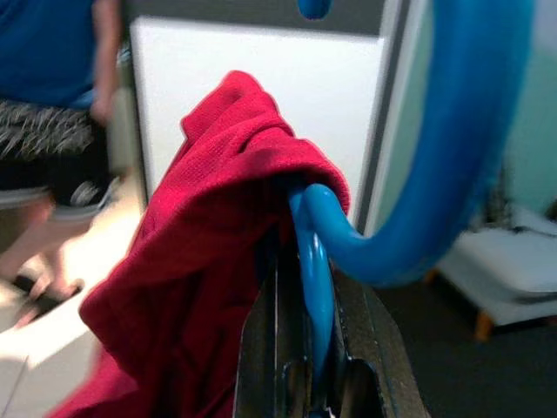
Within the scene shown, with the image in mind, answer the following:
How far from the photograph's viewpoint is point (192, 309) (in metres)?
0.127

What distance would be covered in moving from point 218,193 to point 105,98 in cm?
104.3

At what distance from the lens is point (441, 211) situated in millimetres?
57

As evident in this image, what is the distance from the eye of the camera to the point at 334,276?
7.4 centimetres

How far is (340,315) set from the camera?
0.070m

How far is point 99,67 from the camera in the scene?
0.956 meters

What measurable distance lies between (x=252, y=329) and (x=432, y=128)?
49 mm

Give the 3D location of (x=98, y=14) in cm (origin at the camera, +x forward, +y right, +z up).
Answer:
(92.5, -47.6, 50.1)

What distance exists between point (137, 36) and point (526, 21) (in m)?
1.092

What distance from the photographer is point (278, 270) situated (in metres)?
0.079

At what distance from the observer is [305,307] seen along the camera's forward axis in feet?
0.236

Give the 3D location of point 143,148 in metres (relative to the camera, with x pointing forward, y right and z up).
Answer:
(1.094, -0.423, 0.174)

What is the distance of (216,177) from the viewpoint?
0.290 feet

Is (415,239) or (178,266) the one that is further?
(178,266)

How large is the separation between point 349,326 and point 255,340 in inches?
0.73

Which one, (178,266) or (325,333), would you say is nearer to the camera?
(325,333)
